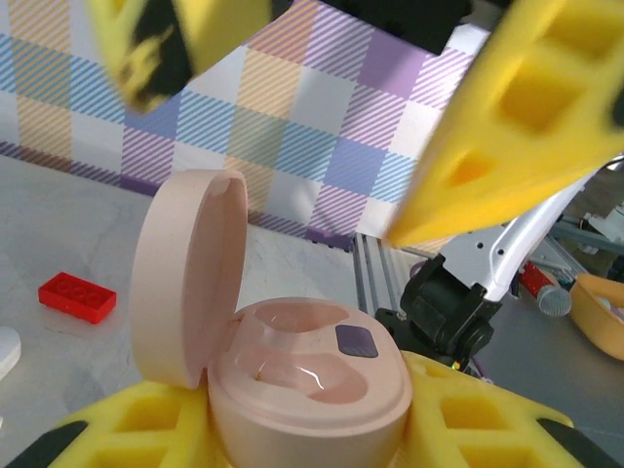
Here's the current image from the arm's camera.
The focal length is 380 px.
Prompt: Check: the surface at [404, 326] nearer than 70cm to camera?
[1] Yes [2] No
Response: [1]

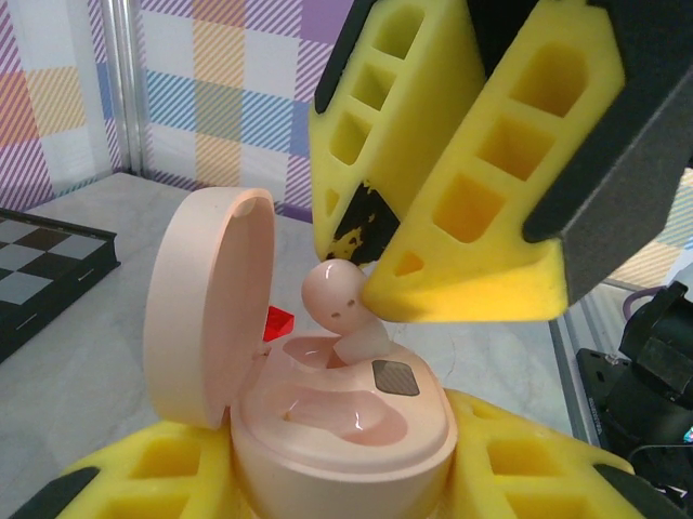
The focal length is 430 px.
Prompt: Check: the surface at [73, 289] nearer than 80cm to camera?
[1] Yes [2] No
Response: [1]

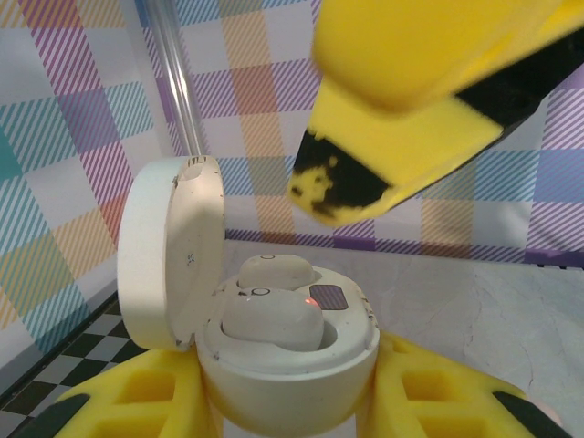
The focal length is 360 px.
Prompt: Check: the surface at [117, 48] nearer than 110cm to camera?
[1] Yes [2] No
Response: [1]

